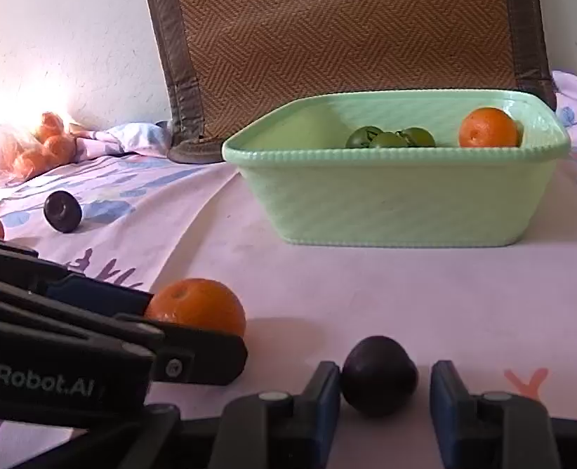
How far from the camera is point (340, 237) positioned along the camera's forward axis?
0.257 meters

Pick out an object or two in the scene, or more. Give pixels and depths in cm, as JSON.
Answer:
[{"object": "dark plum", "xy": [379, 376], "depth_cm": 13.6}]

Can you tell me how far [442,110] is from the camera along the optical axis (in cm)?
35.4

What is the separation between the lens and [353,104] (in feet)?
1.232

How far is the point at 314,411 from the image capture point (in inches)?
4.06

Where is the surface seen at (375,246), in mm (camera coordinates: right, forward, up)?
(42, 253, -6)

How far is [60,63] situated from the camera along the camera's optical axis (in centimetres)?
55.9

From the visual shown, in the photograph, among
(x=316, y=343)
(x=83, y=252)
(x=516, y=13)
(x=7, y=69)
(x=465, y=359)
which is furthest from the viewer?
(x=7, y=69)

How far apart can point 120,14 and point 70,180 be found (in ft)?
0.627

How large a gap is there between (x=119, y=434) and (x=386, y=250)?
183mm

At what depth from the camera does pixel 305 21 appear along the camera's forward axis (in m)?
0.476

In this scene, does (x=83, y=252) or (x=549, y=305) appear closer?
(x=549, y=305)

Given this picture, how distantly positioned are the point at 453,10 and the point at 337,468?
17.03 inches

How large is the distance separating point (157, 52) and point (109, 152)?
0.119m

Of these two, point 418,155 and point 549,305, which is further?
point 418,155

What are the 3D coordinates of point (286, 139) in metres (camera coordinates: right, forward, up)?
(-0.002, 0.337, 0.061)

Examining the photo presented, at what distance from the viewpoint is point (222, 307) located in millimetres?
182

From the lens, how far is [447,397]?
0.343 feet
